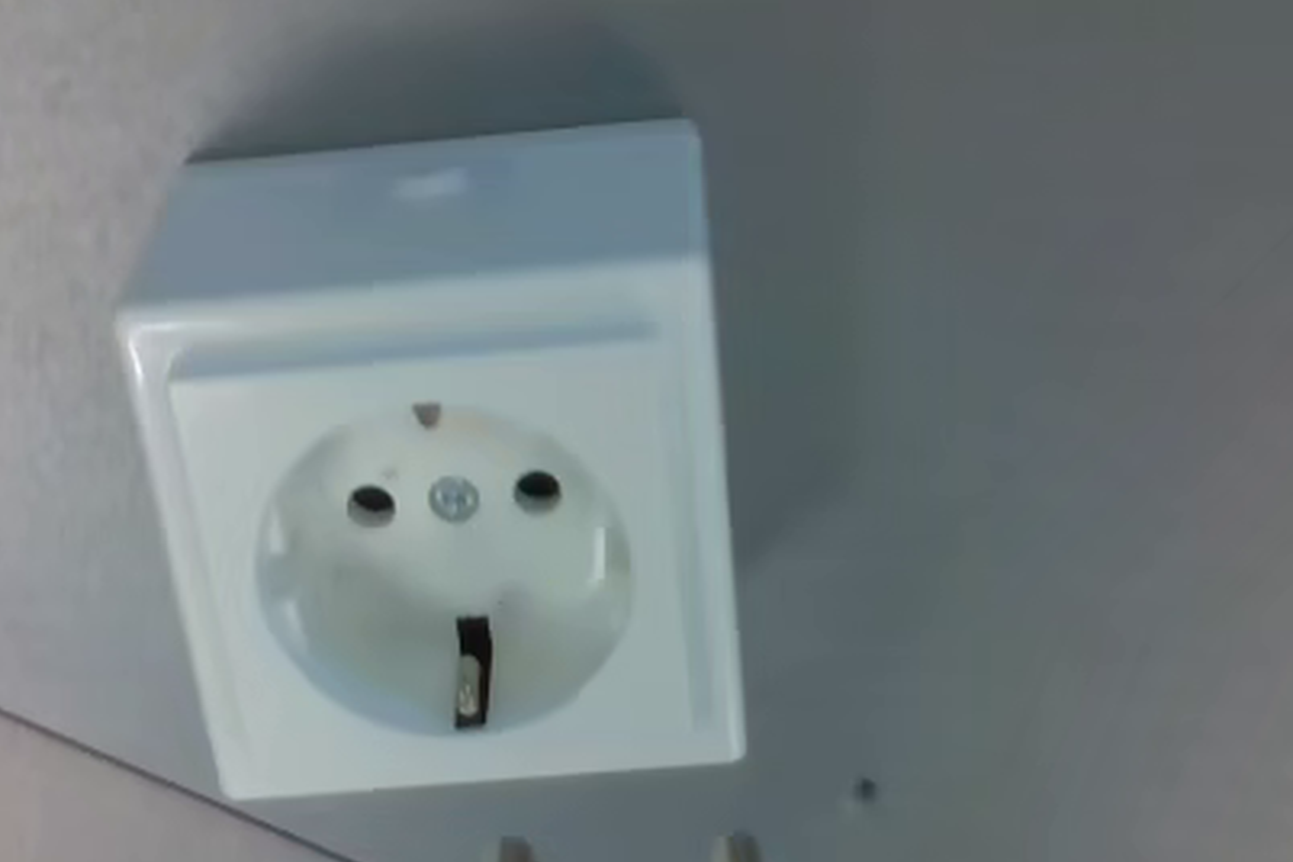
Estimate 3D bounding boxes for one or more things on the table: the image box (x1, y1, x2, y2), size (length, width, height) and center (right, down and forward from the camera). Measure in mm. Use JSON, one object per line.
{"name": "white power socket", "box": [119, 122, 743, 801], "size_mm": [60, 59, 51], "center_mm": [-21, 2, 228]}

